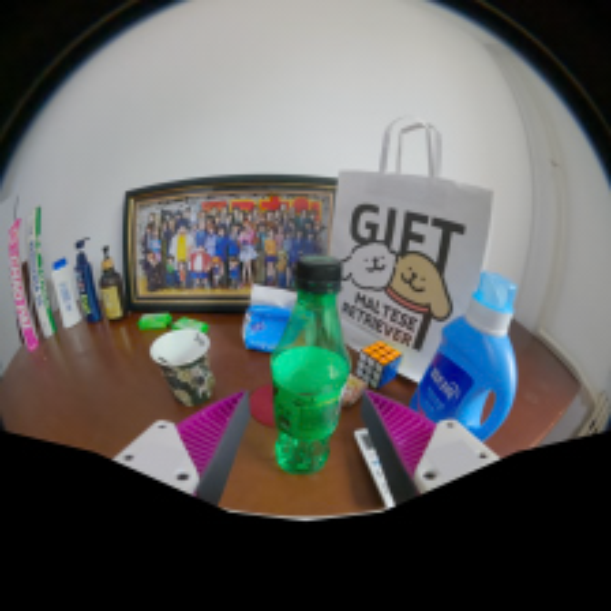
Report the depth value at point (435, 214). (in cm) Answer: ~30.2cm
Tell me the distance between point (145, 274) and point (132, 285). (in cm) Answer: ~5.6cm
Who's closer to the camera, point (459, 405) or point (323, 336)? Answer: point (323, 336)
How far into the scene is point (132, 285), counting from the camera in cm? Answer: ~54.3cm
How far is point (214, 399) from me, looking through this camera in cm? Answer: ~33.6cm
